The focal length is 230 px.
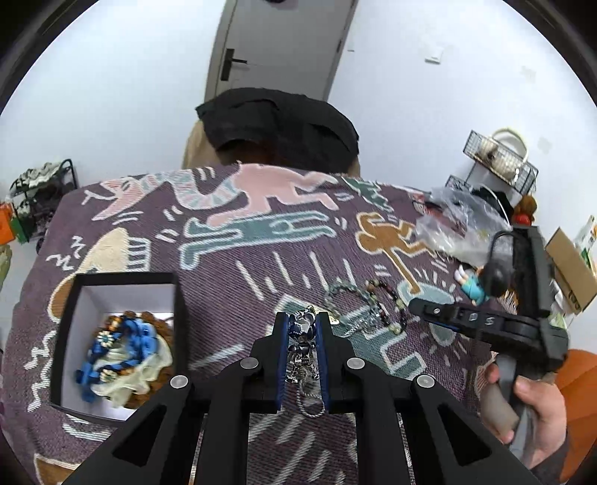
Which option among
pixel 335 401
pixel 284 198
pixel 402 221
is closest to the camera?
pixel 335 401

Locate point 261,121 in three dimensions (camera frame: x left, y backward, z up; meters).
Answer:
(0.100, -0.499, 0.349)

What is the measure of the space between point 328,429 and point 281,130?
63.5 cm

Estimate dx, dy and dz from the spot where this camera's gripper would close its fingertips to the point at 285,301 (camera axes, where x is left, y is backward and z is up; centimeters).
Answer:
(1.6, -10.5, -0.9)

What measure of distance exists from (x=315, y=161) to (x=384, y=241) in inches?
12.95

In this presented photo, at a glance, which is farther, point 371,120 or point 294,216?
point 371,120

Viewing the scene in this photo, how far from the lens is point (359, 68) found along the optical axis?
3.470 ft

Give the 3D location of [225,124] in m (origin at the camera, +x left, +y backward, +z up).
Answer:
(0.179, -0.457, 0.320)

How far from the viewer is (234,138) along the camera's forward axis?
463 millimetres

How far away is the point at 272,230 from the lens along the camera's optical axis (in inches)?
12.37

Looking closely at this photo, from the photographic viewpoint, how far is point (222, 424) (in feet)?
0.153

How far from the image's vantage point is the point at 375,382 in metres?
0.063

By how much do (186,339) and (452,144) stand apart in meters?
1.065

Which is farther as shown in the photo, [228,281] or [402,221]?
[402,221]

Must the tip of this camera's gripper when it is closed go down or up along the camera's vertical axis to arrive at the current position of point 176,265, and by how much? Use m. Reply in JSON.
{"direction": "up", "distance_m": 0.028}

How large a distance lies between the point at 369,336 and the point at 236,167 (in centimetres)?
34.4

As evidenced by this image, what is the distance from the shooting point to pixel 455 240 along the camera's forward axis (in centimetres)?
36.3

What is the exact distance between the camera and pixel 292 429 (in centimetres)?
14.4

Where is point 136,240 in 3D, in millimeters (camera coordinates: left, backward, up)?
(212, -242, 25)

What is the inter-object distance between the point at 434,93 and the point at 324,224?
0.965 metres

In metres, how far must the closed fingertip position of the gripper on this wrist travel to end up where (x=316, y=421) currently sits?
0.101

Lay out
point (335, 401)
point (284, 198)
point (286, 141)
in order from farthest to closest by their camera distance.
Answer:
1. point (286, 141)
2. point (284, 198)
3. point (335, 401)

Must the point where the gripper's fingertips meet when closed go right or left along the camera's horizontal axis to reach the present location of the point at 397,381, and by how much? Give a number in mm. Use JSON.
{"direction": "right", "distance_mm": 33}

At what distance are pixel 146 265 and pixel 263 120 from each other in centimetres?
46.5

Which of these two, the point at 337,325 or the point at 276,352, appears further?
the point at 337,325

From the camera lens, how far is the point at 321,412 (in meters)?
0.160

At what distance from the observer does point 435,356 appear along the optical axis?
22.0cm
